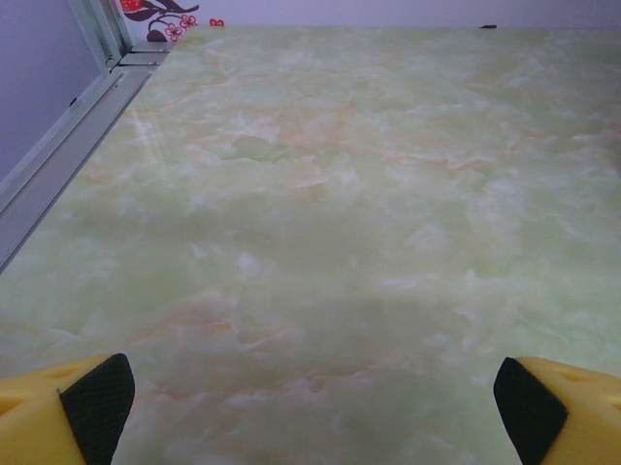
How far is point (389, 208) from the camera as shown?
22.5cm

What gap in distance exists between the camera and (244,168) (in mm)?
253

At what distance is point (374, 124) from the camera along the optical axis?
281 millimetres

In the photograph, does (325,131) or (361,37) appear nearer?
(325,131)

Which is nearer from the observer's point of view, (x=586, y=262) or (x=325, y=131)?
(x=586, y=262)

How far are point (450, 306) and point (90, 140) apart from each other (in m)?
0.301

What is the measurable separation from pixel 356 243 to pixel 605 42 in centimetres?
34.8

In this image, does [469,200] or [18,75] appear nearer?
[469,200]

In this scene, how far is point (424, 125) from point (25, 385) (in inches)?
10.63

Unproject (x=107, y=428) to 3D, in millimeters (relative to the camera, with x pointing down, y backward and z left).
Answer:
(44, -84, 45)

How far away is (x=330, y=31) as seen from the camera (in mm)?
392

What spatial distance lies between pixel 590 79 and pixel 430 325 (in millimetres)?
282

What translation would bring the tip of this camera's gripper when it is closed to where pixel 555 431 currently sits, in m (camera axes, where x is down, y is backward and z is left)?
(0.009, 0.022, -0.046)

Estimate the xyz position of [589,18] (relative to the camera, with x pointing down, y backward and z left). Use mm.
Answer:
(-212, -375, -276)

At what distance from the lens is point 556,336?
17.0 centimetres

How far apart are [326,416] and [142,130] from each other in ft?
0.794

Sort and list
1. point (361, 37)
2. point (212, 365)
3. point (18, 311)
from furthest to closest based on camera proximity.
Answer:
point (361, 37) > point (18, 311) > point (212, 365)

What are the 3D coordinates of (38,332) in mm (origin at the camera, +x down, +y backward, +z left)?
(48, -179, 129)

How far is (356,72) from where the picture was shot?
0.333 m

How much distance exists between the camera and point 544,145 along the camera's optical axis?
259mm

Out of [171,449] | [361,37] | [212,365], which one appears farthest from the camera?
[361,37]

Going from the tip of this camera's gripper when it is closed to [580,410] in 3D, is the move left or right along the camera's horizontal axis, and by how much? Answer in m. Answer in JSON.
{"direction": "right", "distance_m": 0.046}

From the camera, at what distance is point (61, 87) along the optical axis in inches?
14.54

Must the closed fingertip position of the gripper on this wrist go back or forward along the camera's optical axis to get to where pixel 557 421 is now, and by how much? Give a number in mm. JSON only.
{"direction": "back", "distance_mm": 23}

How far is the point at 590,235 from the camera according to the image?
207 millimetres

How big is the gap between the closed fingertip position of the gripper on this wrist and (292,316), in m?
0.087

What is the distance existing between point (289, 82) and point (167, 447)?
0.280 metres
